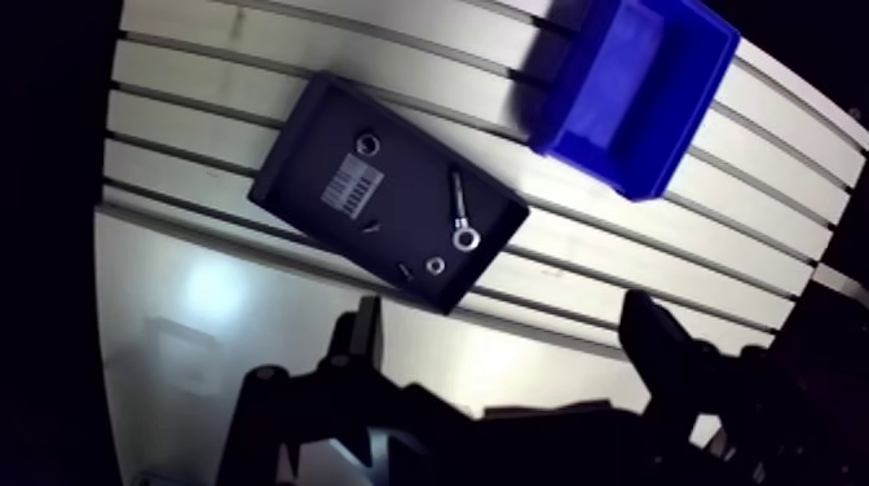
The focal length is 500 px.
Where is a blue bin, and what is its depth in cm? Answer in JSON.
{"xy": [632, 92], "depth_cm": 38.7}
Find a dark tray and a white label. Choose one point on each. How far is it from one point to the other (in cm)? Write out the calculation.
Dark tray: at (300, 162), depth: about 41.8 cm
White label: at (345, 188), depth: about 42.7 cm
Difference across the image: about 4.5 cm
Depth difference = 42.7 - 41.8 = 0.9 cm
Distance = sqrt(difference across the image^2 + depth difference^2) = sqrt(4.5^2 + 0.9^2) = 4.6 cm
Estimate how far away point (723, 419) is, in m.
0.124
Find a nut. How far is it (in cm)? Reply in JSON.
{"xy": [367, 141], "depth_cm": 40.7}
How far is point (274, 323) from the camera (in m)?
0.482
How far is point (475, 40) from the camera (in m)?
0.377
